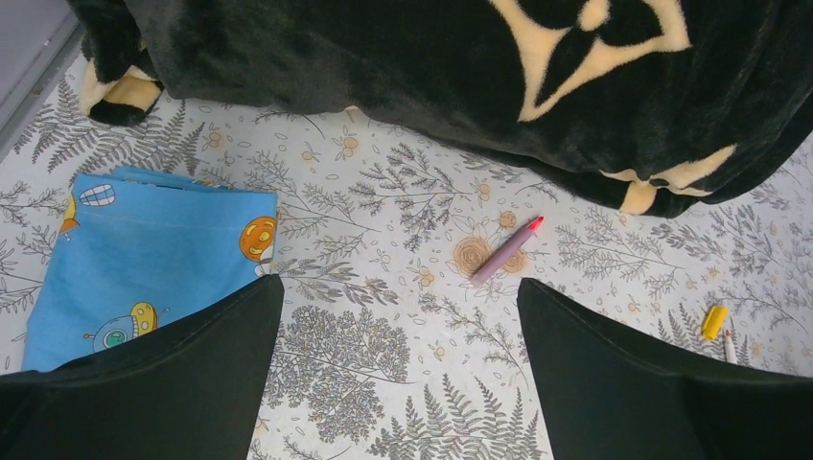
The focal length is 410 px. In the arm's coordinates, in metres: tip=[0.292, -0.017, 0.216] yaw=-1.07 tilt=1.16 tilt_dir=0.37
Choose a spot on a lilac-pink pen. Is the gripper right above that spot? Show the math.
Lilac-pink pen: pixel (506, 251)
Going straight down, the gripper lands at: (334, 321)
Error right in the picture ≈ 0.159 m
Error up in the picture ≈ 0.067 m
Picture right, in the arm's axes = (cos(yaw), sin(yaw)) = (cos(-1.07), sin(-1.07)) = (0.480, -0.877)
Picture up, in the arm's axes = (-sin(yaw), cos(yaw)) = (0.877, 0.480)
Move = error right × picture right + error up × picture up = 0.159 × (0.480, -0.877) + 0.067 × (0.877, 0.480) = (0.135, -0.107) m
Goal = tip + move = (0.292, -0.017) + (0.135, -0.107) = (0.427, -0.124) m
Distance to move = √(0.135² + (-0.107)²) = 0.172 m
Lined up (within 0.02 m)? 0.172 ≥ 0.02, so no
